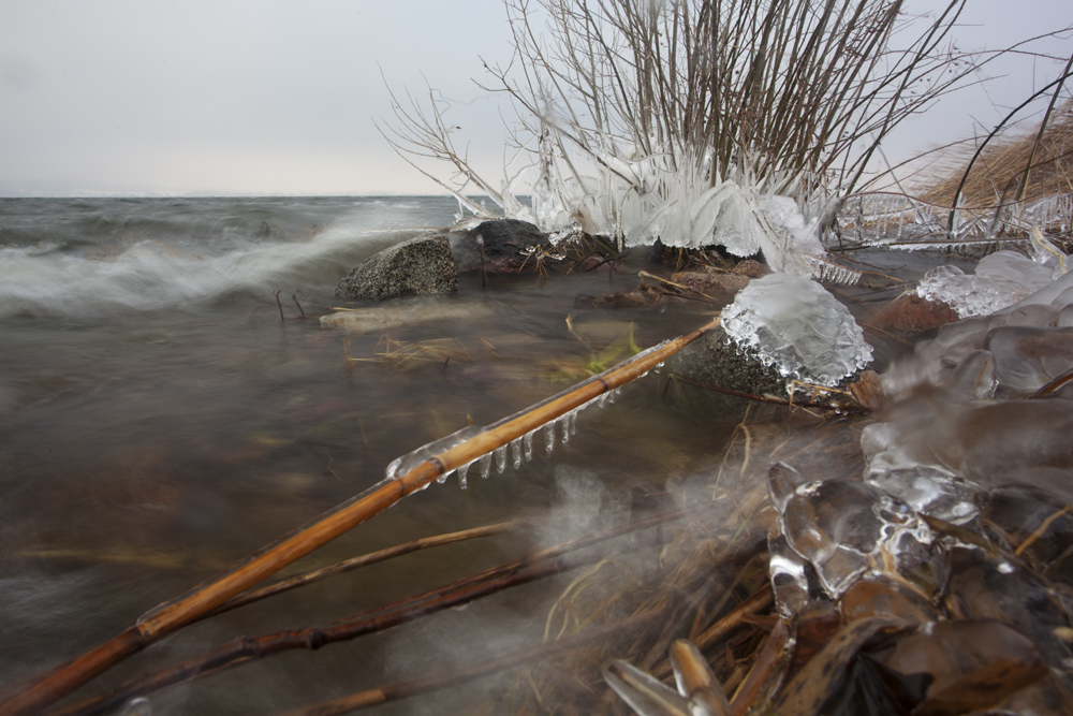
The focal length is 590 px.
> width of the reed stalk @ (x=363, y=561) in cm?
0.8
> What distance is the row of icicles @ (x=501, y=451) from the camera at in cm?
58.3
> Distance of the reed stalk @ (x=363, y=561) from the lens in cm?
48.1
